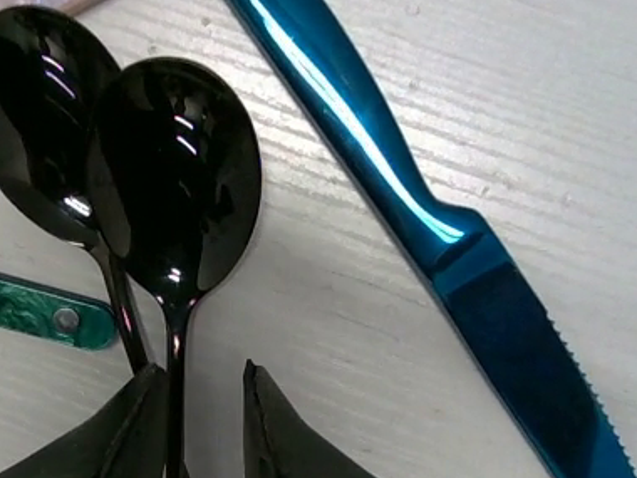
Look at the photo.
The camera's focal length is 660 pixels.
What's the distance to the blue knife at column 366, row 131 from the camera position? 15.6cm
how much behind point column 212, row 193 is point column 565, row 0 2.5cm
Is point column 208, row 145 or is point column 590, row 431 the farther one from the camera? Point column 590, row 431
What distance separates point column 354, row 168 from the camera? 15.8cm
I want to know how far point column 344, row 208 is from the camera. 16.0cm
